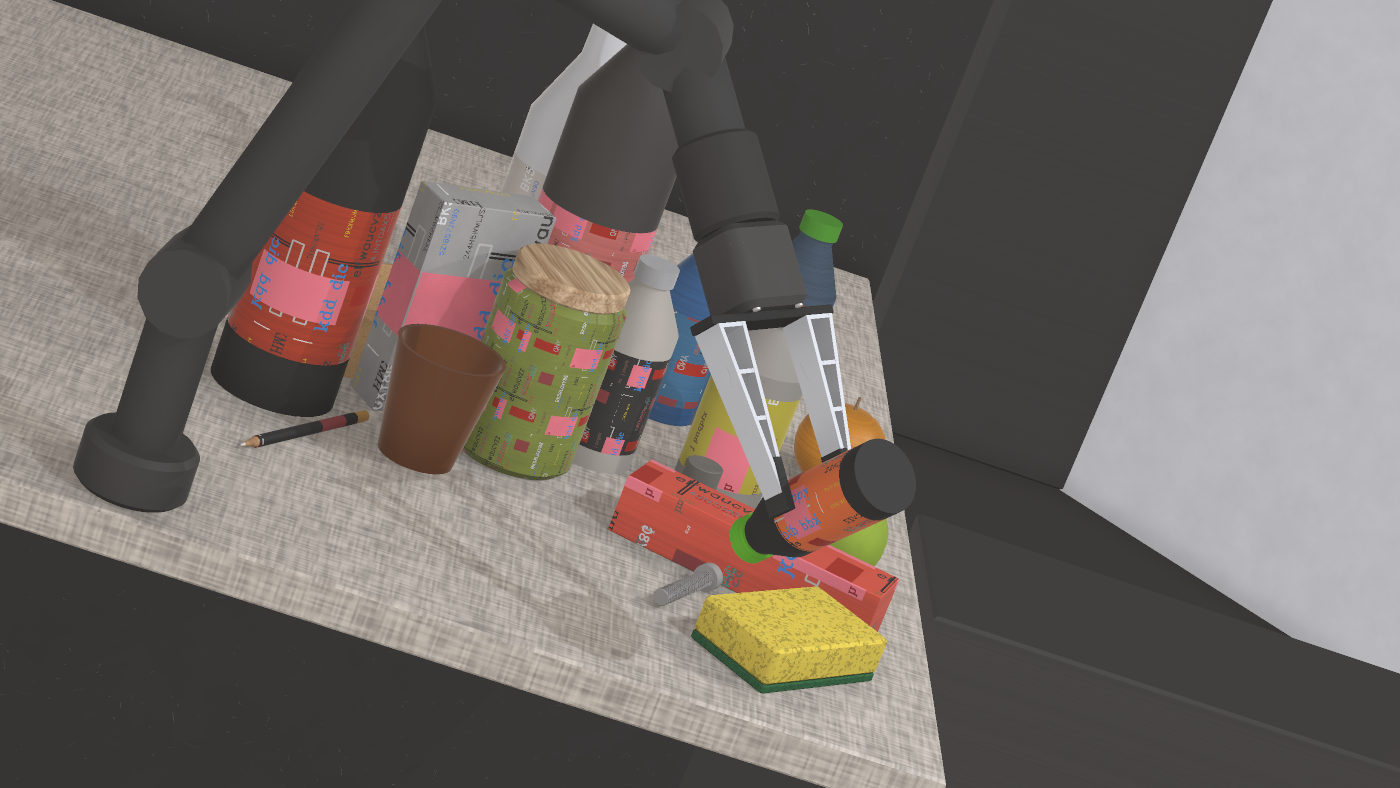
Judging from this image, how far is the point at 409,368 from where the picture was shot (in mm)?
2245

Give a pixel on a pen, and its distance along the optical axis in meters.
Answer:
[307, 429], 2.256 meters

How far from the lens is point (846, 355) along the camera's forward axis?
281.2cm

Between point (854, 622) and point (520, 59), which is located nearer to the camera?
point (854, 622)

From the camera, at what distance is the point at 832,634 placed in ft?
7.166

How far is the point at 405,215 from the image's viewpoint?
2.744 metres

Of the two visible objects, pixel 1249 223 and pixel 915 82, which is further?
pixel 1249 223

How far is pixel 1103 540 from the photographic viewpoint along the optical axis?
511.8 cm

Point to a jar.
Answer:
(547,359)

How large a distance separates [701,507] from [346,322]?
27.1 cm

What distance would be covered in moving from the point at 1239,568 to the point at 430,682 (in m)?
2.177

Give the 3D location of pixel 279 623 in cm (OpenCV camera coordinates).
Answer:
(-39.4, 21.5, 315.0)

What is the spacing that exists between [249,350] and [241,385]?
0.026 meters

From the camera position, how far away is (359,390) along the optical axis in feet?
7.737

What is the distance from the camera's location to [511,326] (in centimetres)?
228.9

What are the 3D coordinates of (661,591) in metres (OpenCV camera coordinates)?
(-0.025, 0.129, 2.199)

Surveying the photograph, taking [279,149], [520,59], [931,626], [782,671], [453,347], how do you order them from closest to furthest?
[279,149] → [782,671] → [453,347] → [520,59] → [931,626]

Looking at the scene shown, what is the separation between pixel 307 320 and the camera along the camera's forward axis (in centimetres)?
225.6

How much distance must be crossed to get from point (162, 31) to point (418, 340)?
763 millimetres
